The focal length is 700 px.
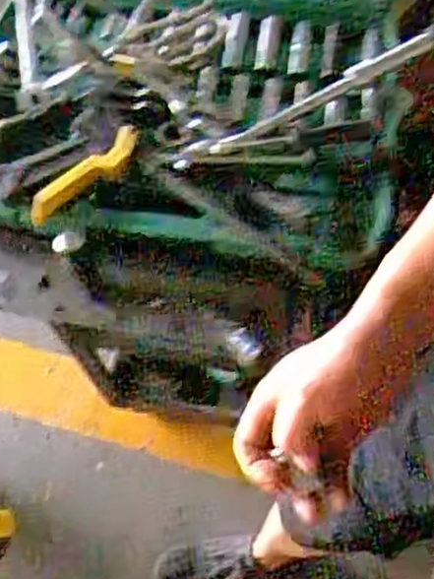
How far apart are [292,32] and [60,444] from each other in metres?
0.89

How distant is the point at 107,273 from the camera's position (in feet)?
2.18

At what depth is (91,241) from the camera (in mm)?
641

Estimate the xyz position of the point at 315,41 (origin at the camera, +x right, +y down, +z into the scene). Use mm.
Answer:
(104, -261, 721)

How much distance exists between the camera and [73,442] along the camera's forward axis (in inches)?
51.58

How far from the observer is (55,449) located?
1.31 m

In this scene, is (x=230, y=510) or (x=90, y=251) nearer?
(x=90, y=251)

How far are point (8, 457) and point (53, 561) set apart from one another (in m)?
0.20

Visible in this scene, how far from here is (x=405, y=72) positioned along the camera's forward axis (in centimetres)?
68.6

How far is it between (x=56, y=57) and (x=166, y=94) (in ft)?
0.39

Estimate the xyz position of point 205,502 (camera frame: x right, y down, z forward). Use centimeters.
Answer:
(-2.0, 38.7, 129.8)

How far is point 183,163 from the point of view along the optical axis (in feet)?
2.12

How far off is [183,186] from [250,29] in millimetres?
199

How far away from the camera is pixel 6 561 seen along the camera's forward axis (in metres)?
1.17

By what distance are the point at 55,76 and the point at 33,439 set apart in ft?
2.63

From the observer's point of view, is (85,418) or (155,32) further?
(85,418)

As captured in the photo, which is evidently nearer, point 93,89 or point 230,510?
point 93,89

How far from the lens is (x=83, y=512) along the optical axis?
4.146 feet

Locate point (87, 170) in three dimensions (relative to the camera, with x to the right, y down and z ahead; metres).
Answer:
(-0.118, -0.109, 0.644)

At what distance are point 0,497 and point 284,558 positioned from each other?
505 mm

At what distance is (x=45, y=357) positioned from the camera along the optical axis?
4.690ft
